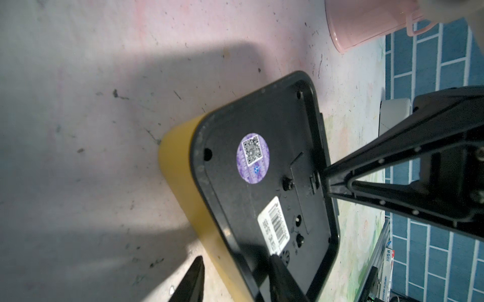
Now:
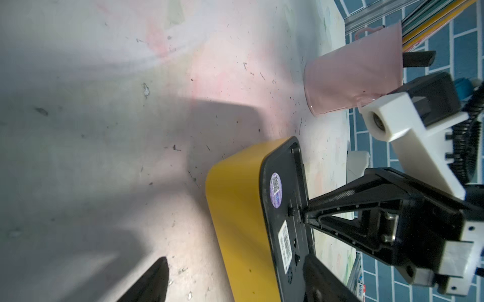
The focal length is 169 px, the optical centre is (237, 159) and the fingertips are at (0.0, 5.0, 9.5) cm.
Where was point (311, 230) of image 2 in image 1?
[332, 201]
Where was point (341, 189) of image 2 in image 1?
[382, 137]
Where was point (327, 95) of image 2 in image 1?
[358, 16]
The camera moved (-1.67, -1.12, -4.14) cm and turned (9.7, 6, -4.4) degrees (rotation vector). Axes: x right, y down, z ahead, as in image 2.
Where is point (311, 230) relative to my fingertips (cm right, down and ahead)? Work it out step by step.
Match in image 1: (332, 201)
Lens distortion: small
Without the rotation = (332, 201) rotated by (-9.7, -6, 4.4) degrees = (310, 237)
Parallax in y = 237 - 230 = 7 px, too small to triangulate
Depth by eye ≈ 16.4 cm
Right of the camera ≈ 7.2 cm
Down from the camera ≈ 6.4 cm
Offset = (right, down, depth) - fingertips = (7.2, 6.4, 16.4) - (0.0, 5.0, 9.5) = (7.2, 1.4, 6.9) cm
Is that point where the fingertips would close? no
